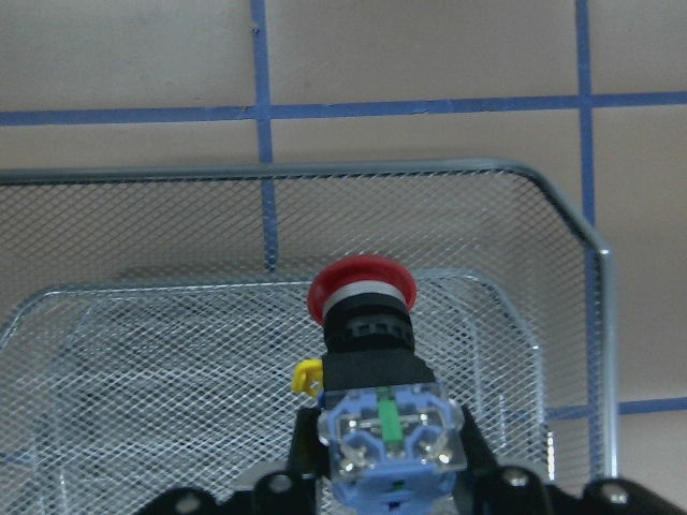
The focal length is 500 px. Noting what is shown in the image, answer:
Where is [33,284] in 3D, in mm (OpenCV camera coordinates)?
(-220, 19, 352)

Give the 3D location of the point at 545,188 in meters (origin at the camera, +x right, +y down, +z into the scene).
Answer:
(0.082, -0.028, 0.204)

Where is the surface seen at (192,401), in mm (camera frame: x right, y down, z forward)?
(-107, 101, 349)

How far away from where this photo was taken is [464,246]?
37.2 centimetres

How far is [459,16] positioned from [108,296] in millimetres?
321

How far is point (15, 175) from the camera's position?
21.5 centimetres

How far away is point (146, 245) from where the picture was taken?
35.7 cm

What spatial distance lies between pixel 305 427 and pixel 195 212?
250 mm

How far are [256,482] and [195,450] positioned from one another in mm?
264

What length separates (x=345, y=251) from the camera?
36.6cm

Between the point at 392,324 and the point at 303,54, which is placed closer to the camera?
the point at 392,324

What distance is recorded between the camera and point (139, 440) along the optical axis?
346mm

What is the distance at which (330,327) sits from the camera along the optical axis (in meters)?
0.200

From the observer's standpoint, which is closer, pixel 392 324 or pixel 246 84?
pixel 392 324

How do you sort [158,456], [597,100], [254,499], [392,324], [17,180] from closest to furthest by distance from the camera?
1. [254,499]
2. [392,324]
3. [17,180]
4. [158,456]
5. [597,100]

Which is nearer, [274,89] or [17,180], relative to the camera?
[17,180]

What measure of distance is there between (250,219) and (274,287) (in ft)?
0.172

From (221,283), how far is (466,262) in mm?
179

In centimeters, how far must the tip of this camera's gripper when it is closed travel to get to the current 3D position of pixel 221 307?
21.5

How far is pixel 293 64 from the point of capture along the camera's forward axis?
0.359 metres

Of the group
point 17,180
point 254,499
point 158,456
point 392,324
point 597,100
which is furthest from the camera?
point 597,100

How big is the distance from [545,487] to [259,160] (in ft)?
0.978

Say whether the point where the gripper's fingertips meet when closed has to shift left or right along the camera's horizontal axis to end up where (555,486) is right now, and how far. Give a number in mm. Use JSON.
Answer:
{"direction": "right", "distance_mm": 38}

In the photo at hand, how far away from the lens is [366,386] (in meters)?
0.157

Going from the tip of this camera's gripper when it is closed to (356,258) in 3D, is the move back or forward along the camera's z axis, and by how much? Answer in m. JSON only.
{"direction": "forward", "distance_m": 0.062}

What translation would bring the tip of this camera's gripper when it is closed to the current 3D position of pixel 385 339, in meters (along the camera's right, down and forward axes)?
(0.003, -0.027, 0.028)

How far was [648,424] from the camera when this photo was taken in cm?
38.7
